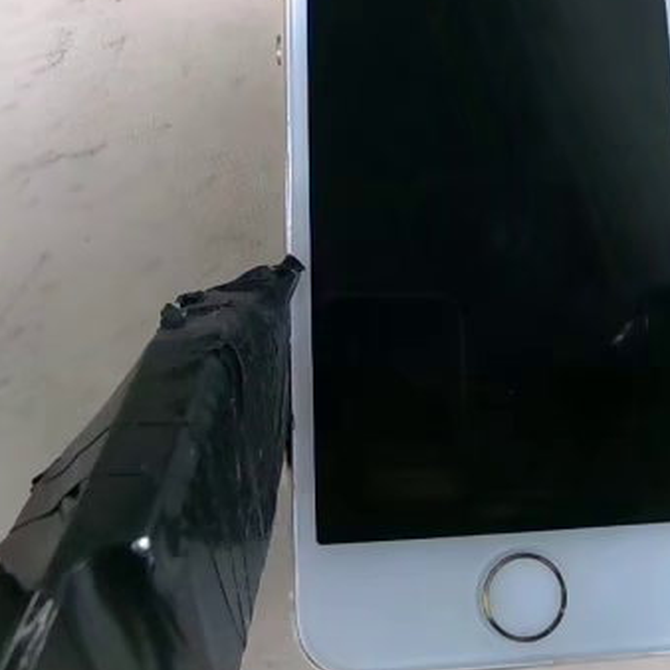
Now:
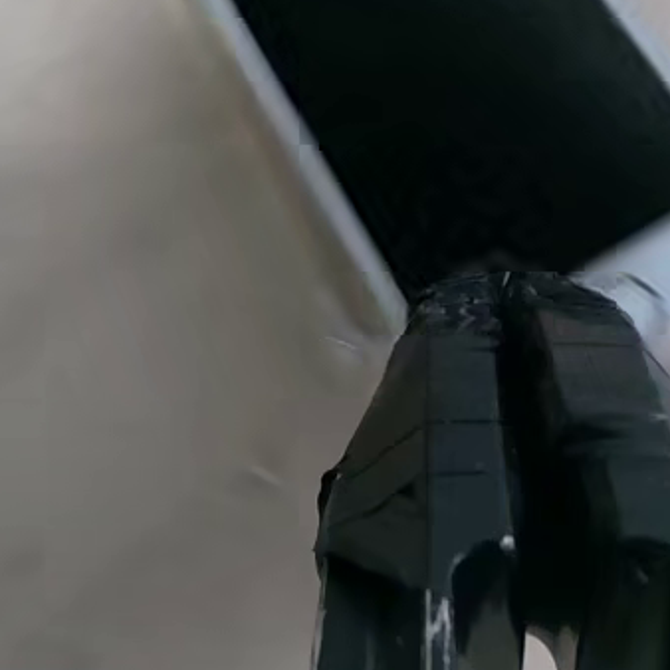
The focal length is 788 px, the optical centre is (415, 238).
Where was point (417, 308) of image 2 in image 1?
on the gripper
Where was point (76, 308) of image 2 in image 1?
out of view
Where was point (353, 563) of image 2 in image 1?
on the gripper
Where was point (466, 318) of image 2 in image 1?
on the gripper
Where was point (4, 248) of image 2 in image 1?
out of view
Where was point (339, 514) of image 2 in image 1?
on the gripper
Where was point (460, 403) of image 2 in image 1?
on the gripper
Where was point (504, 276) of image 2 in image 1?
on the gripper
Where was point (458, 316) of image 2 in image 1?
on the gripper
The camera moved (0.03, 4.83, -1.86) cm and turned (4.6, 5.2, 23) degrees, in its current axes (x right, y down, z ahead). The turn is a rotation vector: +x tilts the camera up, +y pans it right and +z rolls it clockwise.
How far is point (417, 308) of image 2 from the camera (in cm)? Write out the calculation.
In image 1: it moves with the camera, so can't triangulate
Depth by eye ≈ 8.9 cm
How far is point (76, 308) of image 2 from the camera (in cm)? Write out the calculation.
In image 1: out of view, so can't triangulate
Depth by eye ≈ 11.6 cm
